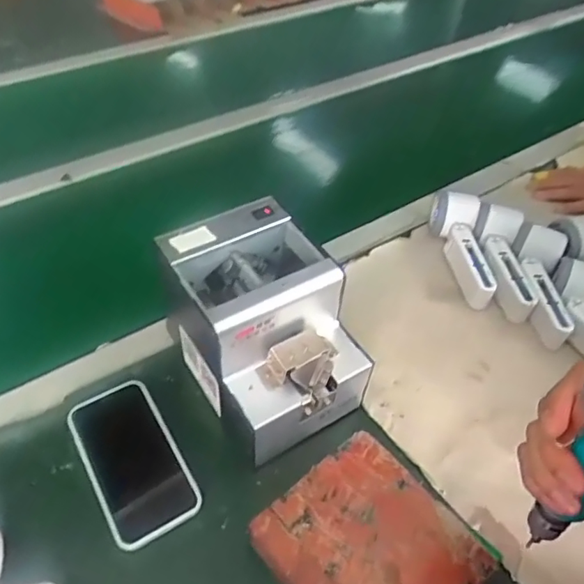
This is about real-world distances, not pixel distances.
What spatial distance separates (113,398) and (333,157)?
3.306 feet

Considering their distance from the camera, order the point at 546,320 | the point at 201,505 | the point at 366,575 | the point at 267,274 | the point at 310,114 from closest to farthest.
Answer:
the point at 366,575, the point at 201,505, the point at 267,274, the point at 546,320, the point at 310,114

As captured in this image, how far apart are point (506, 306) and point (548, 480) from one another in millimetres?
309

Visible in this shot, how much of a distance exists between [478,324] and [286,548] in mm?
333

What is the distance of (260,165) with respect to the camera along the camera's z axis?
128.1 centimetres

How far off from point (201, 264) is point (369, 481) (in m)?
0.228

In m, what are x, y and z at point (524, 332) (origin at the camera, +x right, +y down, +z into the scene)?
(0.256, 0.044, 0.587)

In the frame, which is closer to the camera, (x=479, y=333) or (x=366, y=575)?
(x=366, y=575)

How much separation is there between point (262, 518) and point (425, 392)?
0.705ft

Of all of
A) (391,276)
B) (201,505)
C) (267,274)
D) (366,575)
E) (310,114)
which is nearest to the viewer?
(366,575)

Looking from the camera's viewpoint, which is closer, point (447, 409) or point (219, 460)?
point (219, 460)

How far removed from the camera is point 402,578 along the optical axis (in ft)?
1.280

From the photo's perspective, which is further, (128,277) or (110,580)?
(128,277)

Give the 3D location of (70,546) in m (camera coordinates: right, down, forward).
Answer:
(-0.177, 0.203, 0.425)

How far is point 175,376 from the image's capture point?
0.535 meters

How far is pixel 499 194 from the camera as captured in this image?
770 mm

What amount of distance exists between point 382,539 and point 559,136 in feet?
2.314

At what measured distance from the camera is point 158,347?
558 millimetres

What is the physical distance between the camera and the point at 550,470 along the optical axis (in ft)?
1.025

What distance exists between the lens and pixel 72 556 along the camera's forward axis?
42.0 cm

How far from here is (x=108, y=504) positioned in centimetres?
44.5

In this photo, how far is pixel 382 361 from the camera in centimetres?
56.0

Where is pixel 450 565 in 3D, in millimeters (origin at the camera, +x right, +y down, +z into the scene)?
(118, 204, 396)
